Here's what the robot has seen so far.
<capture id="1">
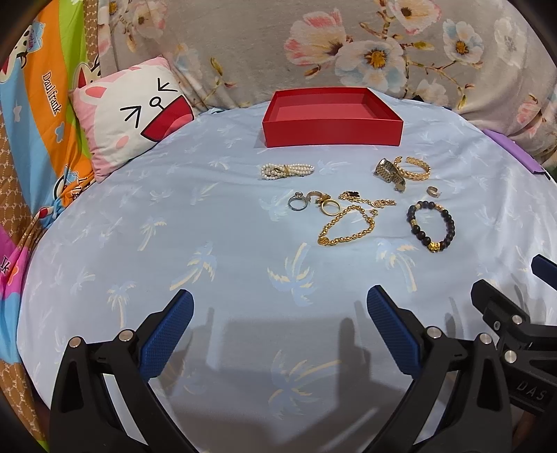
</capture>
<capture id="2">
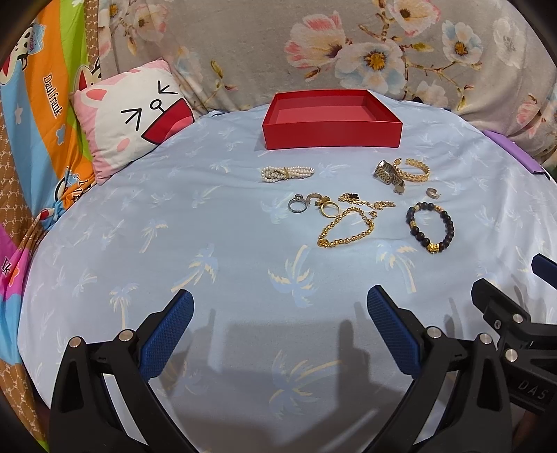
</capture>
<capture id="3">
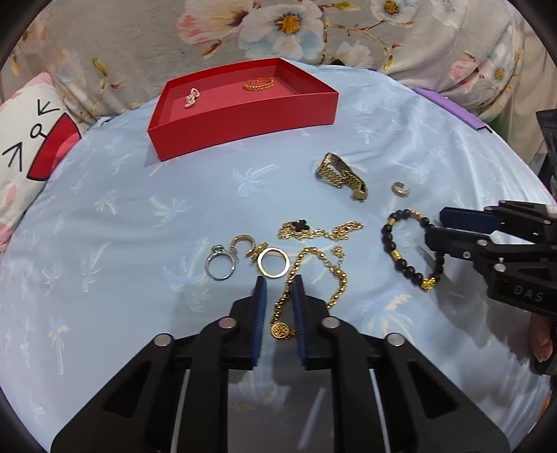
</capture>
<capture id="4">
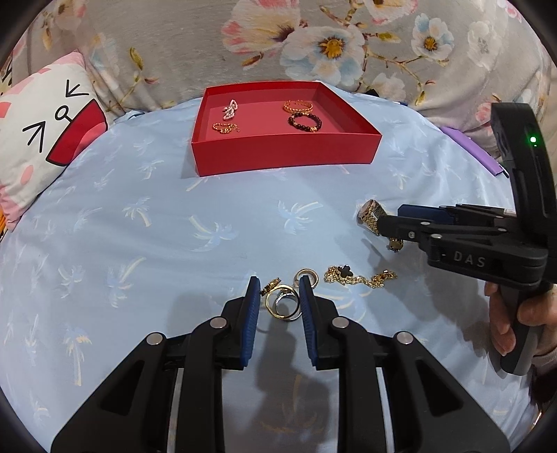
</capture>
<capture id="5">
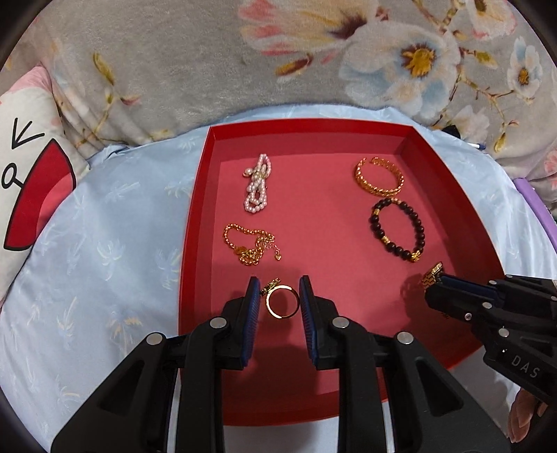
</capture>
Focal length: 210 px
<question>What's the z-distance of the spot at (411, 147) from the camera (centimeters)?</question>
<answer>21.7</answer>
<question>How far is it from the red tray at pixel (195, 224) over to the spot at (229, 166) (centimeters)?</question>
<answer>10.8</answer>
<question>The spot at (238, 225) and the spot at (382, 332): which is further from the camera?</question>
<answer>spot at (238, 225)</answer>
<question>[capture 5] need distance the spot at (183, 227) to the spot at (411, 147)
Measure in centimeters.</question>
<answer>27.5</answer>
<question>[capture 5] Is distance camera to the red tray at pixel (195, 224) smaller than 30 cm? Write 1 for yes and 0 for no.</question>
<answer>1</answer>
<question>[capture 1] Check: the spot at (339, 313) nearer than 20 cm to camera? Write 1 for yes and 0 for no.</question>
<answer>1</answer>
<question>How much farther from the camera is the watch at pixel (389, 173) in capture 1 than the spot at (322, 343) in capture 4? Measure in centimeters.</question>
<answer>16.5</answer>
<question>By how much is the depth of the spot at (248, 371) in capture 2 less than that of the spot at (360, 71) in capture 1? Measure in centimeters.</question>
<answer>36.4</answer>
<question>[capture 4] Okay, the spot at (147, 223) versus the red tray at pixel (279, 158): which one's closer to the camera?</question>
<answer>spot at (147, 223)</answer>
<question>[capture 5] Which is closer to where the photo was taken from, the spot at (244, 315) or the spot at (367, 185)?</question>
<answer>spot at (244, 315)</answer>
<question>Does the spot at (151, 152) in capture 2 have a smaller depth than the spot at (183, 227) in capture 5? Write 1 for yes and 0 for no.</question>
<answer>0</answer>
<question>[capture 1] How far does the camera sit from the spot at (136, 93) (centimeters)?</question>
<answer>40.7</answer>
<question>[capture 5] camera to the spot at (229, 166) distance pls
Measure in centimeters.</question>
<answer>22.6</answer>
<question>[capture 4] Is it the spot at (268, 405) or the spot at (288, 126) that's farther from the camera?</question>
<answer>spot at (288, 126)</answer>
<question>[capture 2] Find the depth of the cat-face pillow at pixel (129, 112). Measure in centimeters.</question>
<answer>40.8</answer>
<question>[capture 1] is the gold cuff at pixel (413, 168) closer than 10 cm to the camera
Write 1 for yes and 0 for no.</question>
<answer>0</answer>
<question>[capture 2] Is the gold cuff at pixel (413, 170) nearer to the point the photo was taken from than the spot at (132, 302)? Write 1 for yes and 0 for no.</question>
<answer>0</answer>
